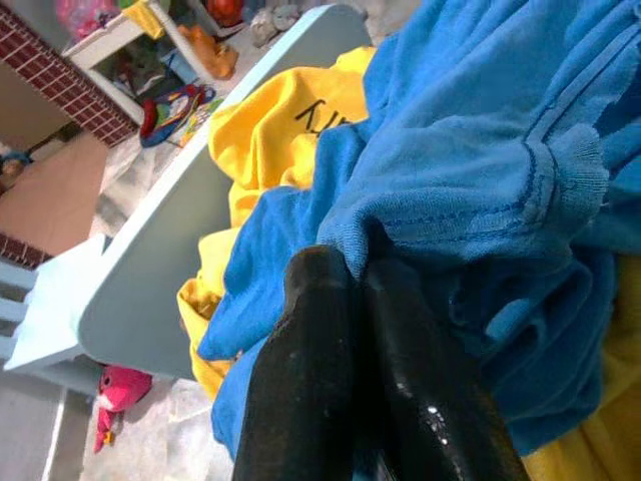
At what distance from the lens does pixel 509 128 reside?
0.137 metres

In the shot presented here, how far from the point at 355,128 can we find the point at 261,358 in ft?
0.620

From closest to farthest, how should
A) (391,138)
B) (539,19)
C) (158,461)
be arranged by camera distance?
(391,138) < (539,19) < (158,461)

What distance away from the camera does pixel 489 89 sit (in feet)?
0.501

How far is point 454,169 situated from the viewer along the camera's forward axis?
105mm

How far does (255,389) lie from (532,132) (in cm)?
12.4

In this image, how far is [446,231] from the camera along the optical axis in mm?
92

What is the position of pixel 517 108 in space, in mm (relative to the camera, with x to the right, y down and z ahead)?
(71, -48, 150)

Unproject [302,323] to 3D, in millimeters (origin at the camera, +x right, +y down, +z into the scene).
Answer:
(-3, 14, 66)

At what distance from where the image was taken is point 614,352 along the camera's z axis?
5.63 inches

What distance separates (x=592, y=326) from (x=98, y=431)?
1234 mm

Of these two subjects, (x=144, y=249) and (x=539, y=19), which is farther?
(x=144, y=249)

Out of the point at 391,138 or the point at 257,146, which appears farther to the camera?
the point at 257,146

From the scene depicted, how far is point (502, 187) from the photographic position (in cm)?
9.0

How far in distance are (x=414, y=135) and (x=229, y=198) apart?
0.229m

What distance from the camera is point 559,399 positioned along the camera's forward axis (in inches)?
4.98

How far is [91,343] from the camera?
0.312 metres

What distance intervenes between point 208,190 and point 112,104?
171.9 centimetres

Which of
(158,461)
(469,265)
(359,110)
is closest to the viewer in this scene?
(469,265)

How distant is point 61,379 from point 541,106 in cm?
122.6

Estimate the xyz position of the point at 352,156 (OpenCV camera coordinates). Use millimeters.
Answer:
(15, -43, 213)

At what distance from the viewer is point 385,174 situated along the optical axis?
0.109 metres

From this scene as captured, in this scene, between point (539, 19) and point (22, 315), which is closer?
point (539, 19)
